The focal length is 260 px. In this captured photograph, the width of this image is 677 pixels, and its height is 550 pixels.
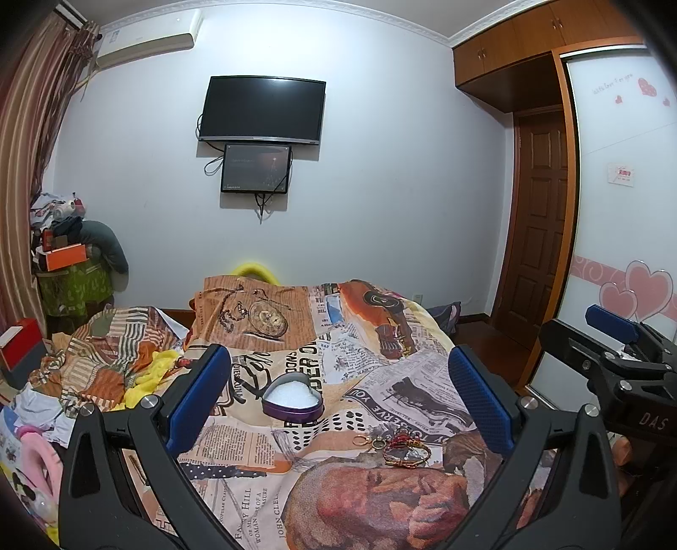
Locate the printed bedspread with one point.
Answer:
(338, 486)

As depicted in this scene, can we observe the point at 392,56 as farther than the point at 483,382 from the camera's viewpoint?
Yes

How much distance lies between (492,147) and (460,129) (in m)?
0.408

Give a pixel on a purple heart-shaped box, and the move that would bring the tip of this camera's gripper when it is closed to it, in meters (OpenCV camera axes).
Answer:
(292, 400), offset (-0.080, 0.182, 0.268)

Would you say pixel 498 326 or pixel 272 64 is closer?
pixel 272 64

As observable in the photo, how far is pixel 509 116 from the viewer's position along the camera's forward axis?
5.647 feet

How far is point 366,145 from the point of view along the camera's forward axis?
5.097ft

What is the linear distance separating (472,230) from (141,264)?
251.3 centimetres

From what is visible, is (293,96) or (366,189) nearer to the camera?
(293,96)

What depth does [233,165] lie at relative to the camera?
4.301 feet

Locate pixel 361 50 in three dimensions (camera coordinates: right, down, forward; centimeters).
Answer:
(16.0, -156.9, 134.0)

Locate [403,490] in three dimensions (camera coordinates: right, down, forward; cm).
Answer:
(6.9, 23.3, 19.9)

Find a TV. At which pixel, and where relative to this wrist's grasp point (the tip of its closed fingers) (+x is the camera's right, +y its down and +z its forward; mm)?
[262, 110], offset (-450, -987, 1134)

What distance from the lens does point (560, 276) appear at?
943mm

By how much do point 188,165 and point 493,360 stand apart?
244.7 cm

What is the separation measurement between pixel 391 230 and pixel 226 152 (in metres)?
1.182

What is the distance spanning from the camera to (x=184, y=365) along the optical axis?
436 millimetres

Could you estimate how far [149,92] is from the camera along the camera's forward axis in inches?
41.58

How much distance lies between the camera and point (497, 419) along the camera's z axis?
0.065 metres

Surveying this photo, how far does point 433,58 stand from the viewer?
146.1 cm
